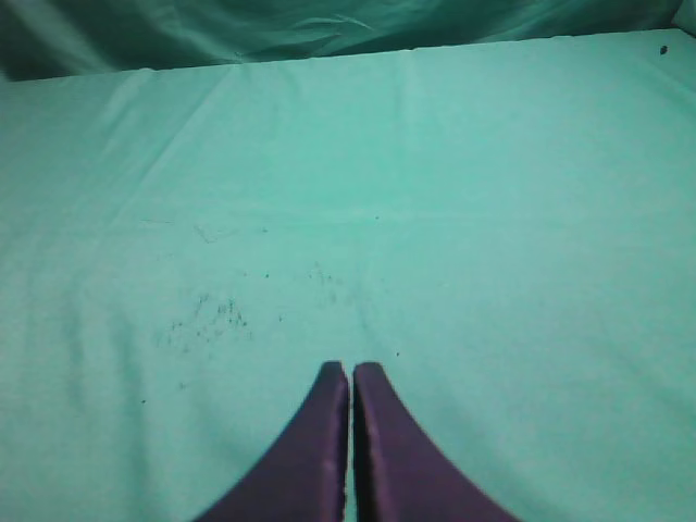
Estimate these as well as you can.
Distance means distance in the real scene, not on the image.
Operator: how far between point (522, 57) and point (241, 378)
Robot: 47.4 cm
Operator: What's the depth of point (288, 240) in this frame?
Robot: 38.2 cm
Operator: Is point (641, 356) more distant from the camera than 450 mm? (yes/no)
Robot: no
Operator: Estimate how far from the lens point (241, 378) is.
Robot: 28.9 cm
